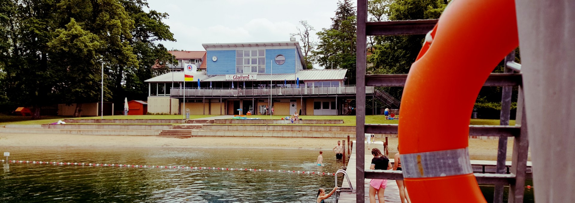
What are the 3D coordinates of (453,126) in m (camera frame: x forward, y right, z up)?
(2.27, 1.04, -0.16)

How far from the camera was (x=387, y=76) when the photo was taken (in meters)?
3.42

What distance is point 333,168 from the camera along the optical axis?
1809 centimetres

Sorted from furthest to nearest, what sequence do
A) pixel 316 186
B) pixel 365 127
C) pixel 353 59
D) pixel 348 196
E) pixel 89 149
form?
pixel 353 59, pixel 89 149, pixel 316 186, pixel 348 196, pixel 365 127

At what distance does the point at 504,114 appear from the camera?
3467 millimetres

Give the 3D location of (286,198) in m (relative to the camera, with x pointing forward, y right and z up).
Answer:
(11.71, -0.03, -3.15)

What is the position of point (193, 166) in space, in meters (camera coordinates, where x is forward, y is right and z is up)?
(18.94, -4.94, -3.38)

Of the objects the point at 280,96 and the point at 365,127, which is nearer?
the point at 365,127

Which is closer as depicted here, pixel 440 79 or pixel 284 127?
pixel 440 79

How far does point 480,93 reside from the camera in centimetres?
3109

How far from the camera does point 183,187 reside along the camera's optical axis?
13.6m

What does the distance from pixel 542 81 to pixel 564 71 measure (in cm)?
9

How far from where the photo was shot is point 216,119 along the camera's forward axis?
120ft

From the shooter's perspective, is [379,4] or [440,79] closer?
[440,79]

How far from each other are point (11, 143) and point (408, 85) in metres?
35.0

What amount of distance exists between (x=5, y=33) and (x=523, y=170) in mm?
46691

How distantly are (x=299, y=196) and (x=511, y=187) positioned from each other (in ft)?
30.2

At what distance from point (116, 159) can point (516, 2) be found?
23.1m

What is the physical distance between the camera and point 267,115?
44.1m

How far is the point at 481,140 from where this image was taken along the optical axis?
1049 inches

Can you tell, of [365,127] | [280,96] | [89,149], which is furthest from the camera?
[280,96]

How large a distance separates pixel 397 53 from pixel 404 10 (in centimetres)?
403

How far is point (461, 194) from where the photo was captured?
92.3 inches
